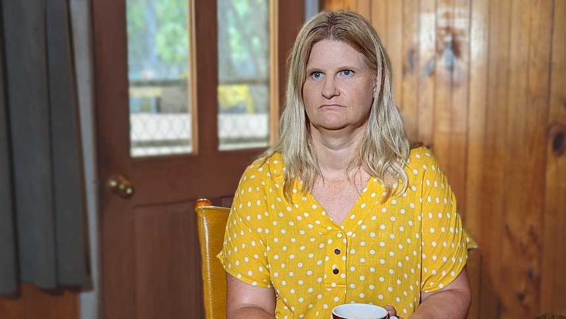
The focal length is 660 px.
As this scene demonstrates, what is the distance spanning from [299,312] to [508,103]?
1.09 meters

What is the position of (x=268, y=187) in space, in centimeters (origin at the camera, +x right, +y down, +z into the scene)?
(-3, 6, 143)

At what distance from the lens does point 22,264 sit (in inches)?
84.5

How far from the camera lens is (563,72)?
190cm

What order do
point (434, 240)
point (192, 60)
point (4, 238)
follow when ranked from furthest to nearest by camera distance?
point (192, 60), point (4, 238), point (434, 240)

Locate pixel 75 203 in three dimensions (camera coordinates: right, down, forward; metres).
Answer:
(-0.69, 0.15, 2.20)

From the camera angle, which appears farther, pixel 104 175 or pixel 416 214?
pixel 104 175

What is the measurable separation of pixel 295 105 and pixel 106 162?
1.09 metres

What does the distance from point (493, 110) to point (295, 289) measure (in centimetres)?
109

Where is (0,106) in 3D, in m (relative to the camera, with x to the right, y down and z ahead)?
(-0.86, -0.16, 2.01)

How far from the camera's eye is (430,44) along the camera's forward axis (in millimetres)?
2328

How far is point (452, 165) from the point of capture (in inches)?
90.7

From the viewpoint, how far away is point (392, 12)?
8.09ft

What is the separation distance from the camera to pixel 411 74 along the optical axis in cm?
242

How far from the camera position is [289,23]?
2658 mm

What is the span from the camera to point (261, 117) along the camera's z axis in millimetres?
2789

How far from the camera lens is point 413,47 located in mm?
2393

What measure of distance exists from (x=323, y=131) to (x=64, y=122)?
43.5 inches

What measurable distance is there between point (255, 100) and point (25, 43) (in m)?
0.98

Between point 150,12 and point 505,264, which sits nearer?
point 505,264

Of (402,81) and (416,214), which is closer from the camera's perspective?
(416,214)

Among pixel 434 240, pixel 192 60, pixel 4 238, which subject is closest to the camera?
pixel 434 240

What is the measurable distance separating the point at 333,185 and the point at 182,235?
118 centimetres
